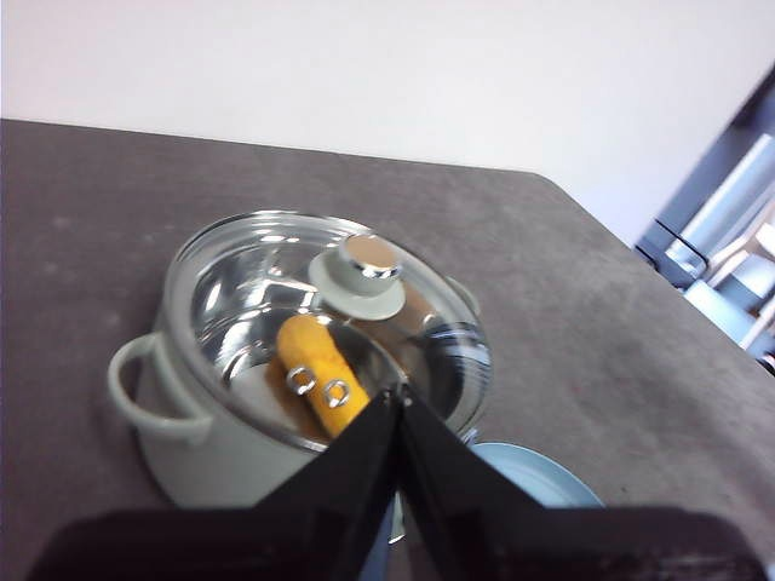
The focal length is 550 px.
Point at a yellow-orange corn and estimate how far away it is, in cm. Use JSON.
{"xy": [322, 370], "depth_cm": 42.3}
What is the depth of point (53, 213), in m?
0.561
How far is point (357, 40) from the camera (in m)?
0.793
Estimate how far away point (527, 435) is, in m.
0.576
